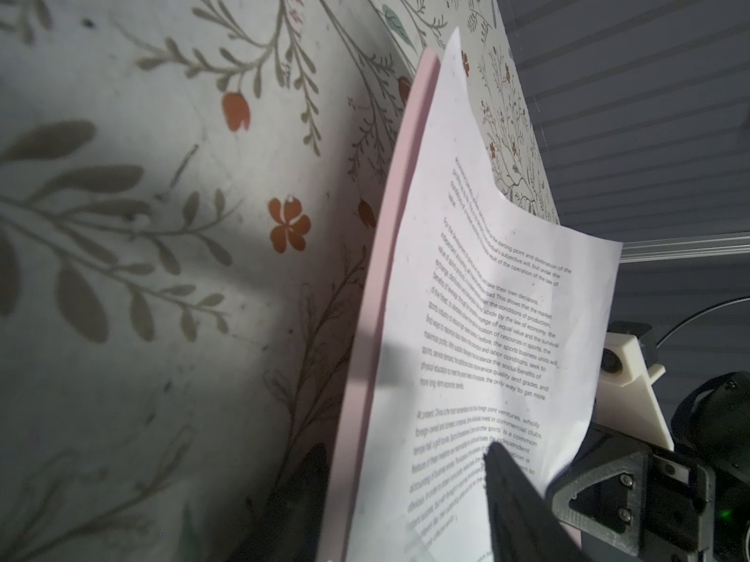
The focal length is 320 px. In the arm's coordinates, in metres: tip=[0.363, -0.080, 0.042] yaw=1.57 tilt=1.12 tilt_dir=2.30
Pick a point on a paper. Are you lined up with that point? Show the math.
Paper: at (501, 287)
Where the gripper would land, going straight down: (388, 460)
Error right in the picture ~ 0.102 m
Error up in the picture ~ 0.063 m
Picture right, in the arm's axes = (cos(yaw), sin(yaw)) = (cos(1.57), sin(1.57)) = (0.001, 1.000)
Picture up, in the arm's axes = (-sin(yaw), cos(yaw)) = (-1.000, 0.001)
Move = error right * picture right + error up * picture up = 0.102 * (0.001, 1.000) + 0.063 * (-1.000, 0.001) = (-0.063, 0.102) m
Goal = tip + move = (0.363, -0.080) + (-0.063, 0.102) = (0.300, 0.022) m
Length of the move = sqrt((-0.063)**2 + 0.102**2) = 0.120 m
Lined up (within 0.02 m)? 0.120 >= 0.02, so no
